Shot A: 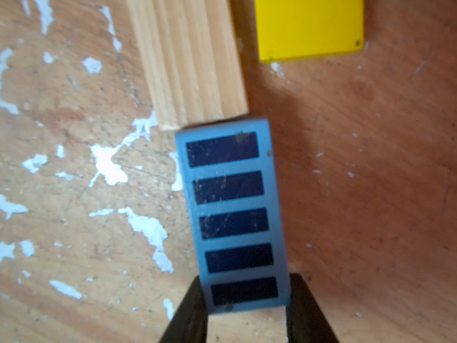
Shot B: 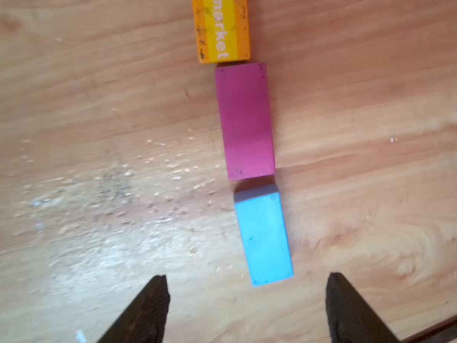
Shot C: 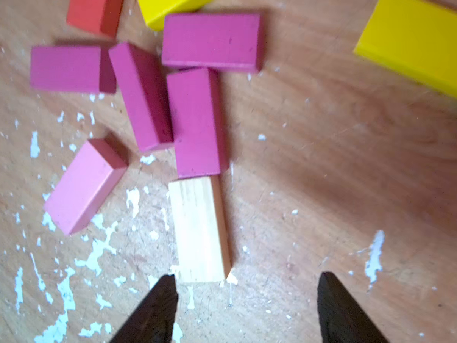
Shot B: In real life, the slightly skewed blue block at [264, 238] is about 0.059 m long.
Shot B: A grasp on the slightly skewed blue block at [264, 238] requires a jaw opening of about 0.028 m.
